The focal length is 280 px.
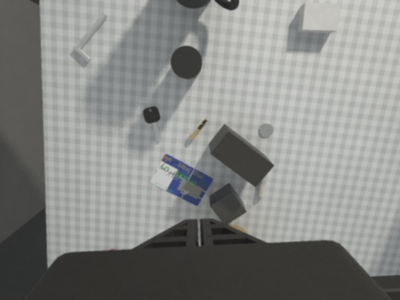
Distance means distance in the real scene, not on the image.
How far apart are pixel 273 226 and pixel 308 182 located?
9.2 cm

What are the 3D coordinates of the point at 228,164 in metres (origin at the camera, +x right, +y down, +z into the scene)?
(0.037, 0.019, 0.366)

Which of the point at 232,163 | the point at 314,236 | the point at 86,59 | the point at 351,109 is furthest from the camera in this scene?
the point at 314,236

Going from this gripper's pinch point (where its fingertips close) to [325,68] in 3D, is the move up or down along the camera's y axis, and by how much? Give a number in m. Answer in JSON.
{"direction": "up", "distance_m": 0.154}

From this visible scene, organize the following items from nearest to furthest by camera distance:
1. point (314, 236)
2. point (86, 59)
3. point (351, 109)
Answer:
point (86, 59), point (351, 109), point (314, 236)

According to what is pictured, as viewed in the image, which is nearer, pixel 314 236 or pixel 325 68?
pixel 325 68

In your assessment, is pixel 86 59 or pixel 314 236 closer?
pixel 86 59

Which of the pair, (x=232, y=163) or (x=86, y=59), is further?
(x=86, y=59)

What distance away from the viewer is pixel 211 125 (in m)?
0.420

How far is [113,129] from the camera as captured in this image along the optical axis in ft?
1.378

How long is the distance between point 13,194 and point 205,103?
0.705 m

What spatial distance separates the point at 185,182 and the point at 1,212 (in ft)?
2.055

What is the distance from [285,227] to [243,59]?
0.277 metres

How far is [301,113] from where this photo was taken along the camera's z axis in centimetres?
41.6

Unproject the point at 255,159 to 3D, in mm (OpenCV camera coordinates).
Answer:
(73, 12, 365)

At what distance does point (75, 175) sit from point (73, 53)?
0.183 m

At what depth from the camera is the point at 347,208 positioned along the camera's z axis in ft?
1.487

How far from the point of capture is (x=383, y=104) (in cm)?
41.4

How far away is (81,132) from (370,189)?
0.463 metres

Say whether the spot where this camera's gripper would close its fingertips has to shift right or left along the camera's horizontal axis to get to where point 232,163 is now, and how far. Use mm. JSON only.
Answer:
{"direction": "right", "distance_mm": 44}

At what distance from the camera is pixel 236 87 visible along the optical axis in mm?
407

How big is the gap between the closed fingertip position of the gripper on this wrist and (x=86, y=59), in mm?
350

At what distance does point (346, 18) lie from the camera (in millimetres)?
386

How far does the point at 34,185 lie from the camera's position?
2.989 ft

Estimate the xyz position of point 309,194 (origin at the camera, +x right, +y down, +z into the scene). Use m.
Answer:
(0.177, 0.071, 0.447)

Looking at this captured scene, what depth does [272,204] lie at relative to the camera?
1.478 feet

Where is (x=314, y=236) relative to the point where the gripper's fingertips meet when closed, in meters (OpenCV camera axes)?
(0.192, 0.108, 0.341)
